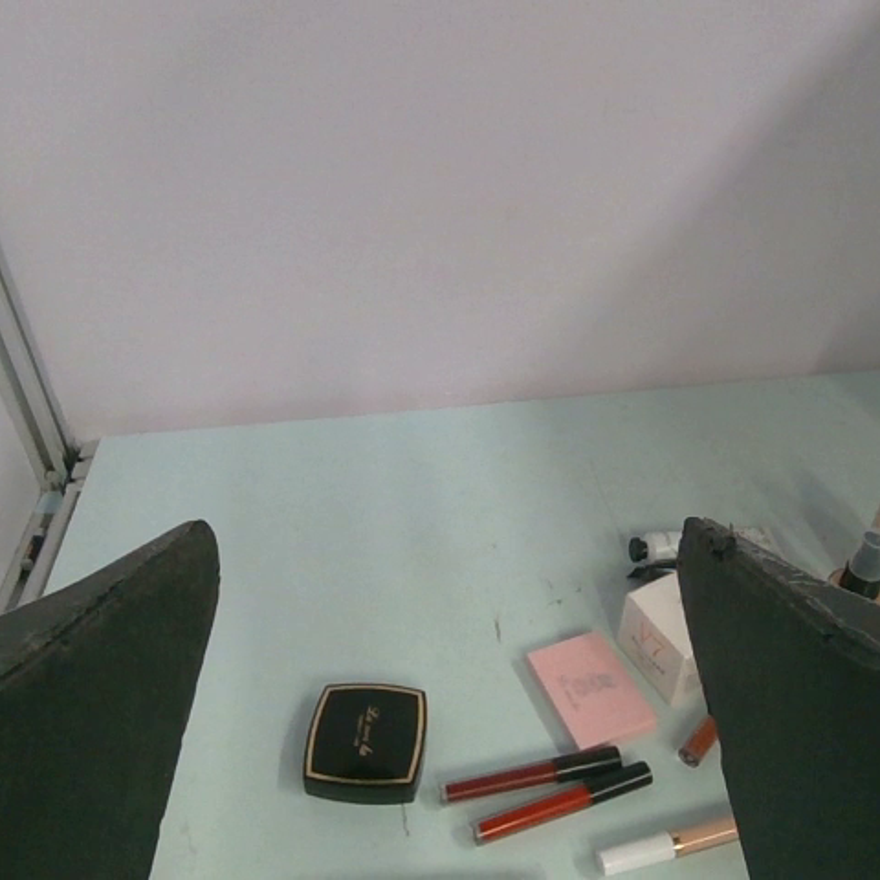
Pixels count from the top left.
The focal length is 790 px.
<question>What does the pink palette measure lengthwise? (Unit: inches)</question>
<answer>2.8 inches</answer>
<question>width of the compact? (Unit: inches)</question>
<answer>2.6 inches</answer>
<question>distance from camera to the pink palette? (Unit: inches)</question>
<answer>18.6 inches</answer>
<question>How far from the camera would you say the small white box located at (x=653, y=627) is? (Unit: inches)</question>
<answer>18.7 inches</answer>
